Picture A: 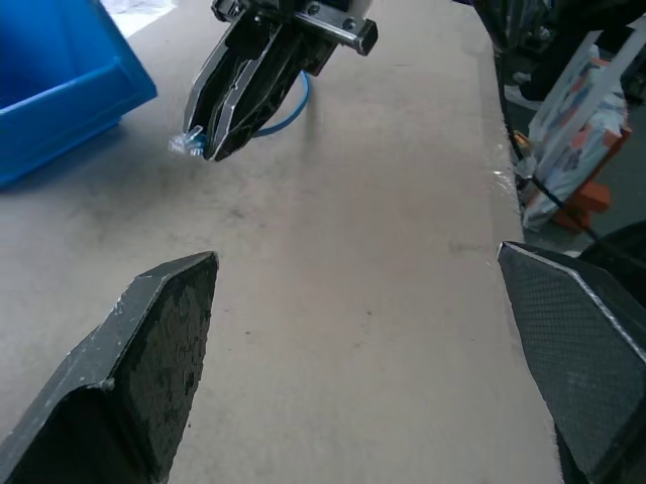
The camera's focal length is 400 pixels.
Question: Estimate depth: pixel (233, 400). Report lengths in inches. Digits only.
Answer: 6.3

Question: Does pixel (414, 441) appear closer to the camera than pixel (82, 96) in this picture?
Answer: yes

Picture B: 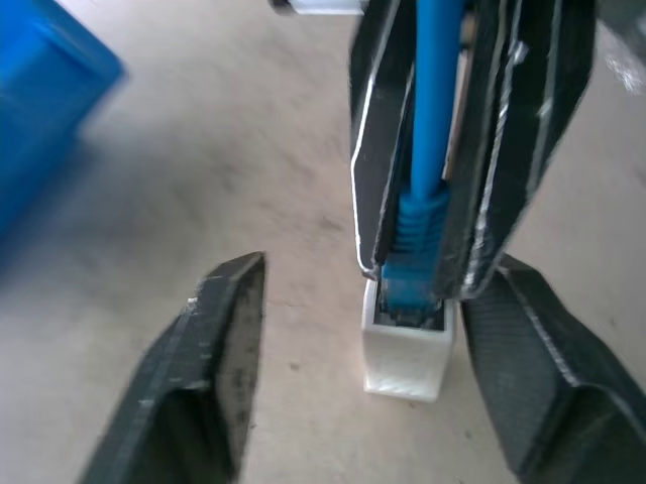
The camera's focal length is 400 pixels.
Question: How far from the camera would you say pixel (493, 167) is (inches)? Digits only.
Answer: 2.3

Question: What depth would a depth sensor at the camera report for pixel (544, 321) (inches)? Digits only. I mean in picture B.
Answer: 2.6

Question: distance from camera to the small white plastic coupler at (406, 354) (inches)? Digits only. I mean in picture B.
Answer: 3.6

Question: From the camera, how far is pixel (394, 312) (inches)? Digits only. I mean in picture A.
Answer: 8.0

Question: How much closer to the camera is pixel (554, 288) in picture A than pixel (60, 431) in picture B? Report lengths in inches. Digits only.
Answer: 1.2

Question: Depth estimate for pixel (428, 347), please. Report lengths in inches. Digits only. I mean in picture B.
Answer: 3.3

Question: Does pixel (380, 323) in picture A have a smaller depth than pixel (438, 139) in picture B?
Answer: no

